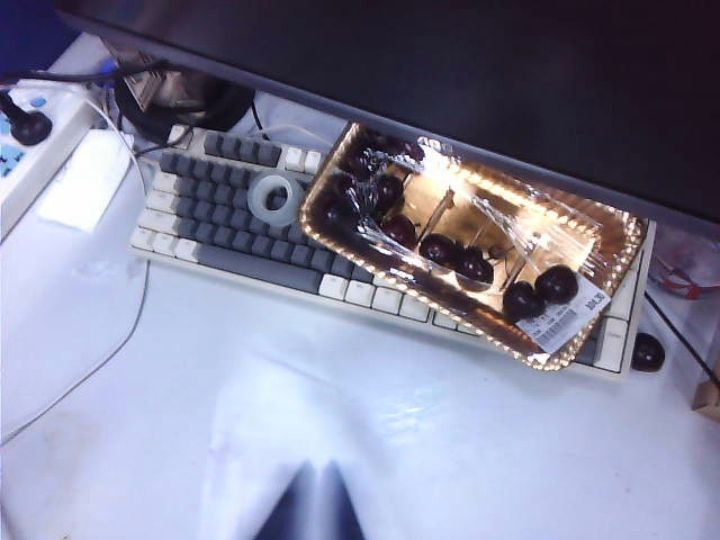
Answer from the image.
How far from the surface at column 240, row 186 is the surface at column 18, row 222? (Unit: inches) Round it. Best guess: 10in.
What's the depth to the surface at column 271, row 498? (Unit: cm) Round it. The surface at column 271, row 498 sits about 40cm away.
